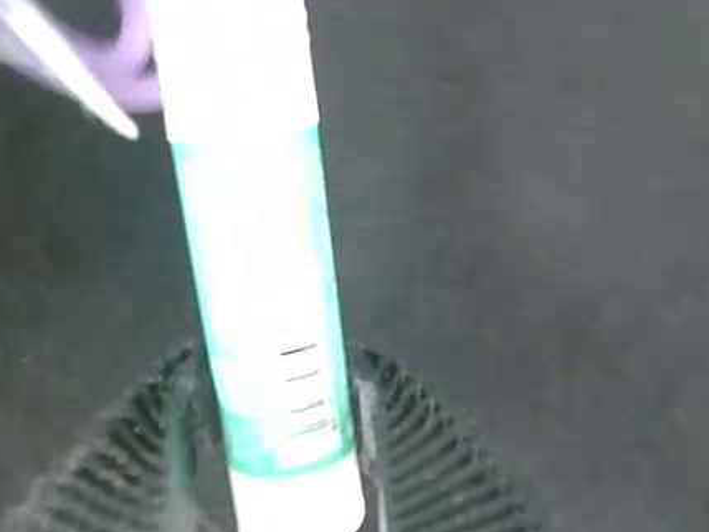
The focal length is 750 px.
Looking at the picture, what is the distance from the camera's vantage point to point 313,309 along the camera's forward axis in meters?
0.117

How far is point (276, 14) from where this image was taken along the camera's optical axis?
10.7cm

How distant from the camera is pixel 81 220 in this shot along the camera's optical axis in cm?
17.5

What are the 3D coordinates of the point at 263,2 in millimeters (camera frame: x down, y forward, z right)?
(-37, 105, -13)

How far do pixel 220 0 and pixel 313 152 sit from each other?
0.026 meters

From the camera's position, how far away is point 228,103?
0.351 feet

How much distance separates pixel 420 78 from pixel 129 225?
3.06 inches

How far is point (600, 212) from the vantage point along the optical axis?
0.623ft

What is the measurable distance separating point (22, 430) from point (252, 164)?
0.108 meters

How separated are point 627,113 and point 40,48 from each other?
5.52 inches

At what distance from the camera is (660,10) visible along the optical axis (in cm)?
18.8

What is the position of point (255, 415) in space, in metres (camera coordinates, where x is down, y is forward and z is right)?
(0.024, 0.118, -0.016)

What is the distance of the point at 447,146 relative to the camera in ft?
0.600

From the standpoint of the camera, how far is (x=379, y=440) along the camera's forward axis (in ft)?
0.358

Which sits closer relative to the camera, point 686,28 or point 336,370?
point 336,370

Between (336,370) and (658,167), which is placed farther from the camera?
(658,167)

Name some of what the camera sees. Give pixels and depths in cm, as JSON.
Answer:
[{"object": "glue stick", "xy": [253, 243], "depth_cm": 11.2}]
